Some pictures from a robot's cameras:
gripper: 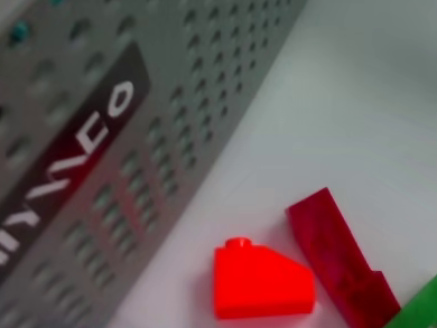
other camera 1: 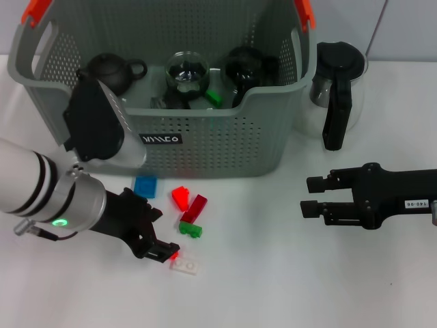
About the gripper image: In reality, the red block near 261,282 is 2.2 cm wide.
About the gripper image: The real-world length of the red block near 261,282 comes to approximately 3.2 cm.
